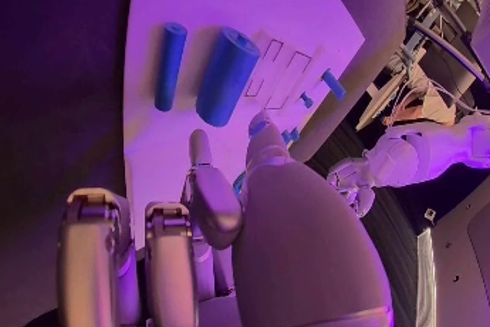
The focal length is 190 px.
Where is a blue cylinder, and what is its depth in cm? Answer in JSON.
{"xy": [235, 56], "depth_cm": 11.6}
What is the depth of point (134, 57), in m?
0.099
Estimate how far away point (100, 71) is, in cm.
9.3
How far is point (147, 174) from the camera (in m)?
0.189
